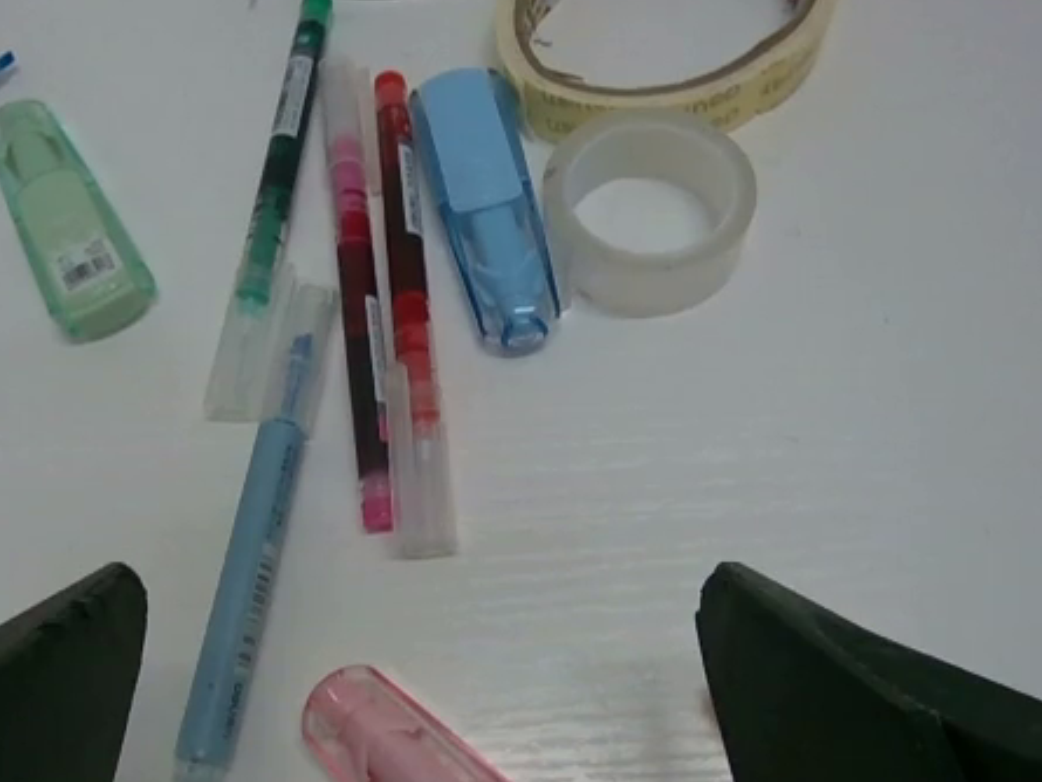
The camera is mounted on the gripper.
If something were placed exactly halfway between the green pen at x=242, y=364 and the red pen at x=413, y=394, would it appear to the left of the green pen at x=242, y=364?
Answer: no
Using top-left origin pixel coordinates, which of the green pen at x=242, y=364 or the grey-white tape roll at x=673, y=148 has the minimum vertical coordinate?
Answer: the grey-white tape roll
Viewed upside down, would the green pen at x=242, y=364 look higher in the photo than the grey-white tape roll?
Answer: yes
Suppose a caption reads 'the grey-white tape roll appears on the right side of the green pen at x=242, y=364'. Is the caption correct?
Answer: yes
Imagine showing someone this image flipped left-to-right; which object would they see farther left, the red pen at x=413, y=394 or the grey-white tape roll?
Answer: the grey-white tape roll
